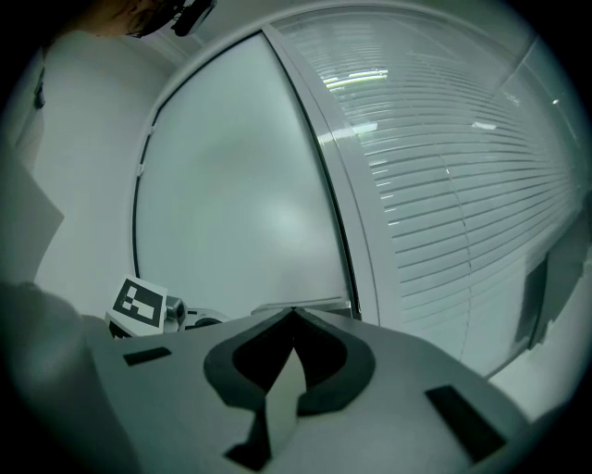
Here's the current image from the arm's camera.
The camera is separated from the point at <270, 260> by 23 cm.
The range from the camera to the point at <302, 128> is 22 cm.
Looking at the point at <289, 280> and the point at <218, 243>, the one further back is the point at <218, 243>.
When the point at <166, 245> and the point at <407, 135> are compared by distance to the camera, the closer is the point at <407, 135>.
The range from the camera to the point at <250, 278> is 25 cm.
The estimated distance from the point at <166, 245> to the point at <218, 243> is 26 cm.
Between the point at <302, 128> and the point at <407, 135>, the distance is 18 cm.
